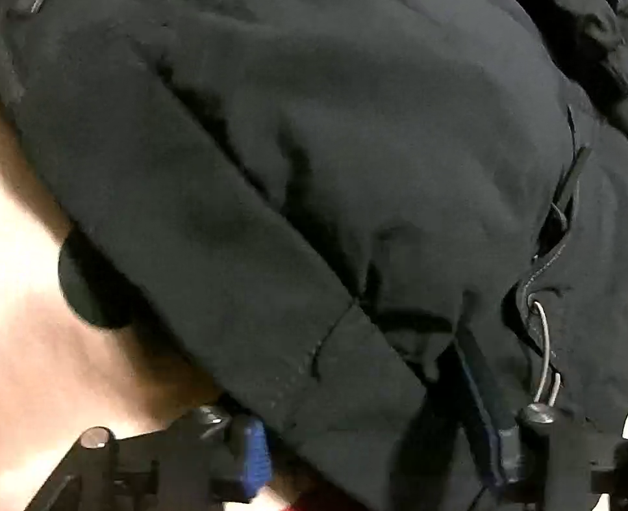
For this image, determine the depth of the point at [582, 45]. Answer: Around 232 millimeters
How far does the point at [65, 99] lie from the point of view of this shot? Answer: Around 83 millimeters
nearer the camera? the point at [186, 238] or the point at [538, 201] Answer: The point at [186, 238]
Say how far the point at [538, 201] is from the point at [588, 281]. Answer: Around 56 millimeters
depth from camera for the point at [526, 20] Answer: Around 227 millimeters
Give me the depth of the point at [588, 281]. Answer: Around 149 millimeters
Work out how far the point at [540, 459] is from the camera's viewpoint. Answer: Around 62 millimeters
